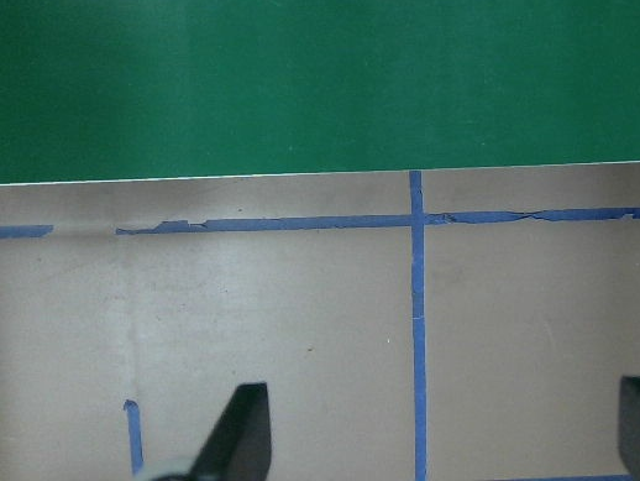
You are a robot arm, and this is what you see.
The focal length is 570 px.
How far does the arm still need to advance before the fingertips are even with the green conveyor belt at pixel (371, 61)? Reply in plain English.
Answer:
Moving straight along its axis, the tool tip reaches the level of the green conveyor belt at pixel (371, 61) after 255 millimetres.
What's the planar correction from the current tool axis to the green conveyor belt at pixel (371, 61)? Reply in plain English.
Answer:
The alignment correction needed for the green conveyor belt at pixel (371, 61) in the gripper's frame is 31 millimetres left and 116 millimetres up.
